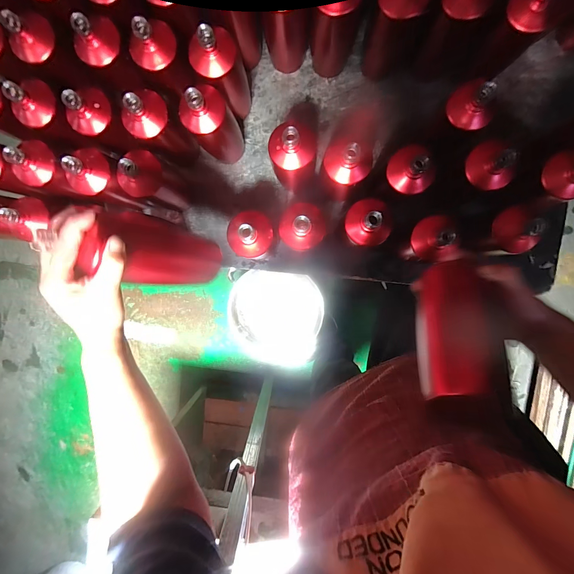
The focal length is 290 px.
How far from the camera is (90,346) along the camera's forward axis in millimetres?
317

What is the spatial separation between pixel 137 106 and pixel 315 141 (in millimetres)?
353

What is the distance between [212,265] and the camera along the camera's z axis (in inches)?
18.02

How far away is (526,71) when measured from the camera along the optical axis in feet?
1.991

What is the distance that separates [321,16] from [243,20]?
140 mm

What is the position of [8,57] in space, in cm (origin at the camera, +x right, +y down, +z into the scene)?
(-47.6, -39.2, 50.1)

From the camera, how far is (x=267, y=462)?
1.181m

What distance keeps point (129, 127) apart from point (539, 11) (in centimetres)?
66.0

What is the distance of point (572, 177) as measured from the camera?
0.450 meters

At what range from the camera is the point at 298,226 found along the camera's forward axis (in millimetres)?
475

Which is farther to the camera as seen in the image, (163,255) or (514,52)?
(514,52)

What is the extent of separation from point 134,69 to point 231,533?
0.829 meters

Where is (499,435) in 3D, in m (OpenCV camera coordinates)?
(0.269, 0.188, 0.369)

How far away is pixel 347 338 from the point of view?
3.266 ft

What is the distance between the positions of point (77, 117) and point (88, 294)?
381mm

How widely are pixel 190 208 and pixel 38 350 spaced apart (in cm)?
116.7

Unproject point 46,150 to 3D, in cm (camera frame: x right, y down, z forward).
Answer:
(-40.9, -23.2, 49.8)

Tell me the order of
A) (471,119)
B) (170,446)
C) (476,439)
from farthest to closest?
1. (471,119)
2. (476,439)
3. (170,446)

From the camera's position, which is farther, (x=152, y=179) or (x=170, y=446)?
(x=152, y=179)

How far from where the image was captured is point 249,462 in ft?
2.294

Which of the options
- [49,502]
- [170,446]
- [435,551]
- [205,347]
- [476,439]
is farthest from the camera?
[49,502]

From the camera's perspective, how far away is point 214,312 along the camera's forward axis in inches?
48.78
